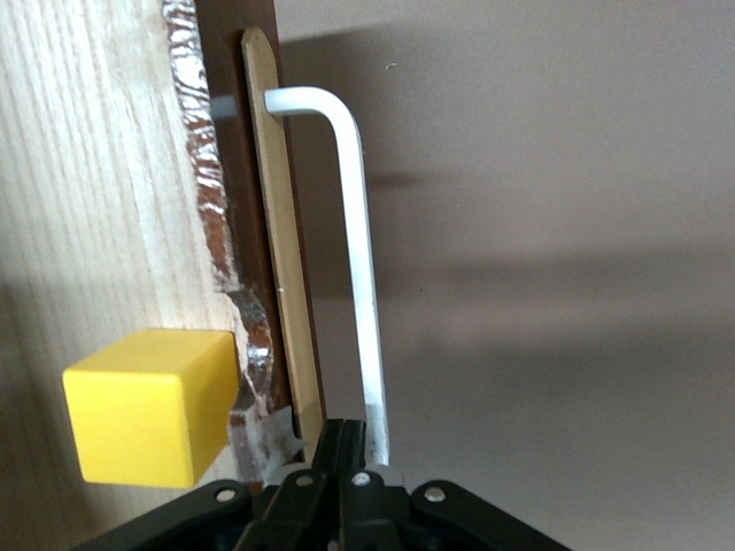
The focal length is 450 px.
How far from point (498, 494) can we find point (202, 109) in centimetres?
34.1

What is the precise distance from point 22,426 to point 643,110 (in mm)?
382

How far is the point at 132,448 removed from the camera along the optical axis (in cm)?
16.6

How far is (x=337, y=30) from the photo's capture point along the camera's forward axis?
0.922 feet

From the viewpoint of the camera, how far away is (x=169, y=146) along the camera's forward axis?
0.583 ft

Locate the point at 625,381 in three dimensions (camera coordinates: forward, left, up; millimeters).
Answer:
(305, -176, -70)

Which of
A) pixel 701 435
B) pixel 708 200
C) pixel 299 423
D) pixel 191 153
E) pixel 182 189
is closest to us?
pixel 191 153

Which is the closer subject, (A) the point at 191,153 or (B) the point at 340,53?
(A) the point at 191,153

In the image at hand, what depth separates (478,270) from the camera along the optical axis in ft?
0.99

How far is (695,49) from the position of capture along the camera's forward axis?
0.825ft

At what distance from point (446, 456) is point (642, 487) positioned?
14.3 centimetres

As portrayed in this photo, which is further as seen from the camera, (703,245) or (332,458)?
(703,245)

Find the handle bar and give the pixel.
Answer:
(358, 254)

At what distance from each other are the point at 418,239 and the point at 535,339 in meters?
0.11

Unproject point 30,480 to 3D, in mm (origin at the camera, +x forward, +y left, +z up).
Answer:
(228, 176, -103)

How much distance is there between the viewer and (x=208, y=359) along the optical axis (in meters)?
0.17

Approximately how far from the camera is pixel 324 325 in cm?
33.3

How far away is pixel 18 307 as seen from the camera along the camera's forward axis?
0.21 meters
